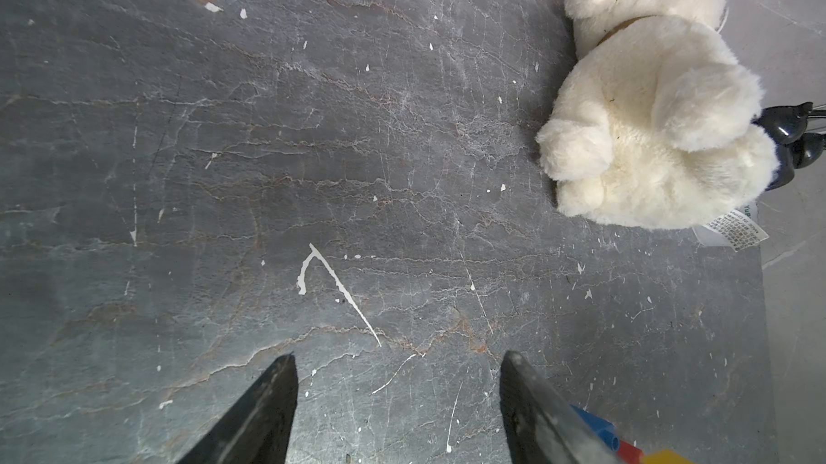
**Question:** Would a rightward swipe starting at the plush toy, as seen by the camera, head toward the pale hooked scratch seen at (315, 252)?
**Answer:** no

**Question:** The gripper is over the plush toy and must go to the pale hooked scratch. Which way across the image should it move, left or right?
**Answer:** left

**Question:** If rows were numbered upward starting from the bottom edge, which of the pale hooked scratch or the plush toy would be in a higher-numbered row?
**Answer:** the plush toy

